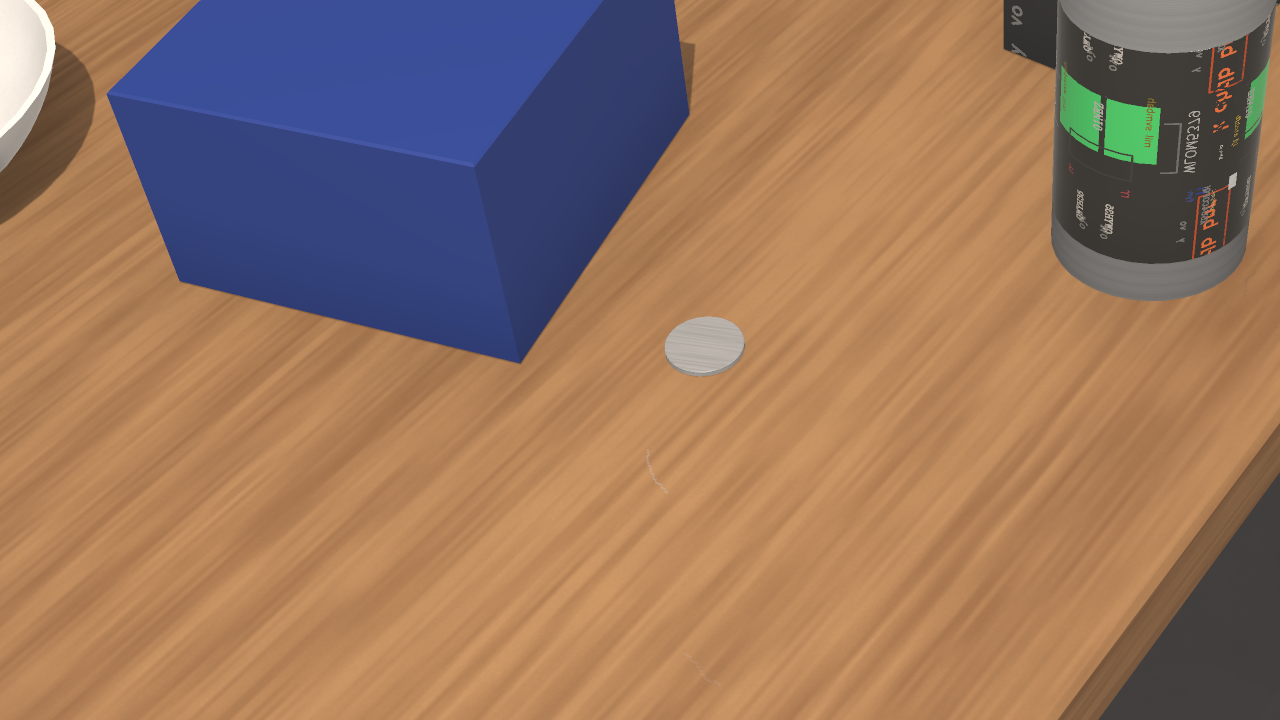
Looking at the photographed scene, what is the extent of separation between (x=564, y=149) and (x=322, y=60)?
78mm

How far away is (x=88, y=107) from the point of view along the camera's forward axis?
0.720m

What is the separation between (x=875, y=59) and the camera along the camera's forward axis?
2.231 feet

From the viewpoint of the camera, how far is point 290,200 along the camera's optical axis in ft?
1.912

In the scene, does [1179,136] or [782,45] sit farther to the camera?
[782,45]

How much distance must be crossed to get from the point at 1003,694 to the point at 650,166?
239 mm

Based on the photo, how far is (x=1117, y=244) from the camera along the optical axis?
565mm

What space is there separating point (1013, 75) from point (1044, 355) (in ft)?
0.453

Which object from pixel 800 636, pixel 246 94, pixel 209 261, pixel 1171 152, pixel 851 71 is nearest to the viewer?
pixel 800 636

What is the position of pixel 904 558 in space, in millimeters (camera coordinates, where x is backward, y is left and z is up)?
(-517, -71, -53)

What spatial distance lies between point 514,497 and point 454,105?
0.376ft

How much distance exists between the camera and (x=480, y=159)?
21.22 inches

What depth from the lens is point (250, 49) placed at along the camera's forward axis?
59.2cm

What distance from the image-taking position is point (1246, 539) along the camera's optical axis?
1.358 metres

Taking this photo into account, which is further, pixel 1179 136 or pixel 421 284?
pixel 421 284

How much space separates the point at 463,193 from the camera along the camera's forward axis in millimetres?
546

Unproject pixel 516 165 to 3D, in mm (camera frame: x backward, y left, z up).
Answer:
(-560, 36, 57)
